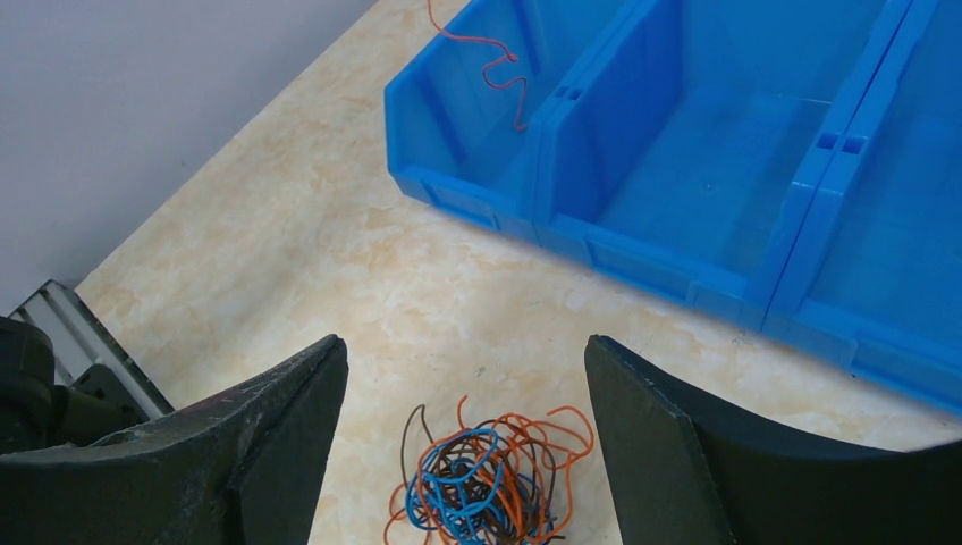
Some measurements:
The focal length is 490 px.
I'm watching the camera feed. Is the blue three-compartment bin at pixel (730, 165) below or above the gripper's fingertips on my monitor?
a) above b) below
a
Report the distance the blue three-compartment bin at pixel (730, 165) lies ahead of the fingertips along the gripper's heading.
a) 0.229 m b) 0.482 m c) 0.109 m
a
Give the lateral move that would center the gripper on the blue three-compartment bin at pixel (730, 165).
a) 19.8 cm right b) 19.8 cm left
a
